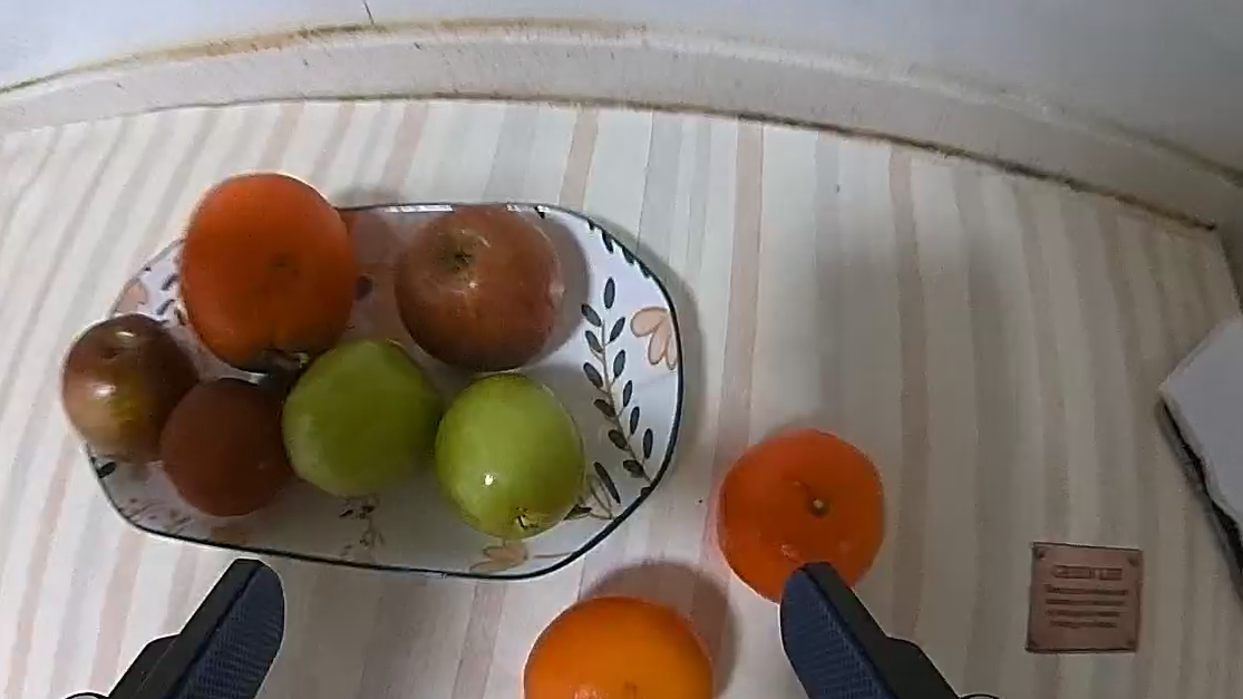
Question: If a gradient fades the image to black at its top edge, which of the green apple at x=512, y=466 or the red apple at x=481, y=284 would be dimmed more?
Answer: the red apple

Question: Suppose the image is mirrored top-to-bottom; is the green apple at x=512, y=466 then positioned lower in it than the red apple at x=481, y=284?
Answer: no

